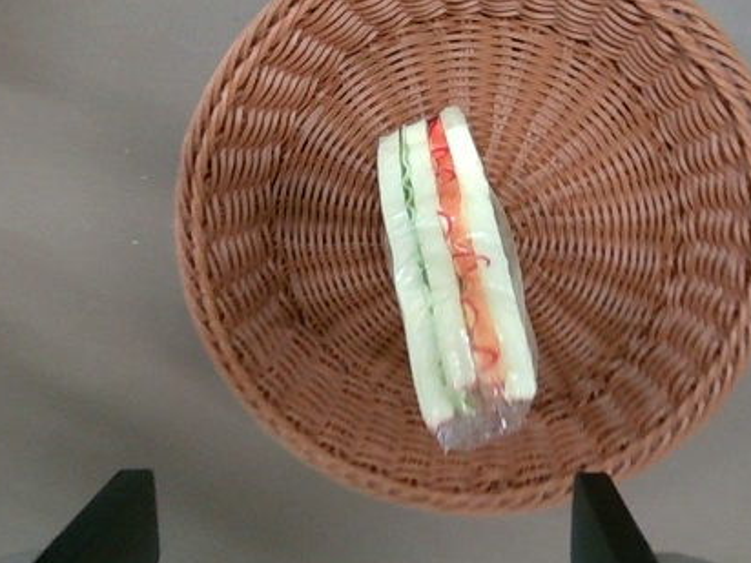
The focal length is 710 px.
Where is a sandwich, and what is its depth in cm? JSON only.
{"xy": [454, 281], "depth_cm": 29.9}
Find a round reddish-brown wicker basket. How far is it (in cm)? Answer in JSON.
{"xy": [638, 46], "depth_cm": 33.0}
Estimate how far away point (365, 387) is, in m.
0.406
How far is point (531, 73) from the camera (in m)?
0.356
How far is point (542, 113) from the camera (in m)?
0.356
